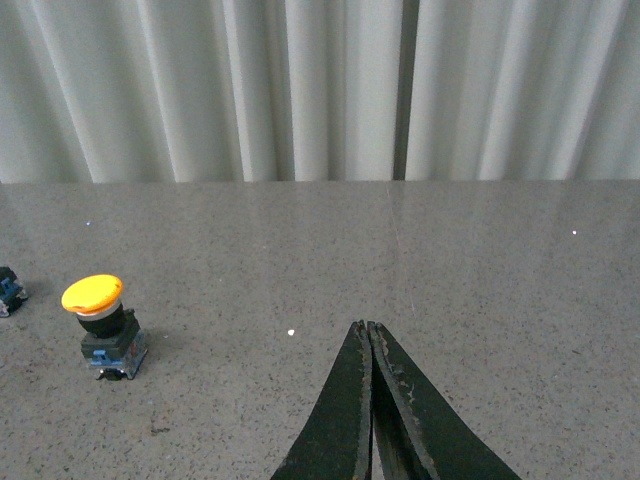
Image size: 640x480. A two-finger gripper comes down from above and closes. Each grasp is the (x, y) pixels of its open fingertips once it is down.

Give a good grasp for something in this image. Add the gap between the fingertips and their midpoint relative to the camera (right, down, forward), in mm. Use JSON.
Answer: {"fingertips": [[58, 339], [145, 306]], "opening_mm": 61, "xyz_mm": [-160, 57, 292]}

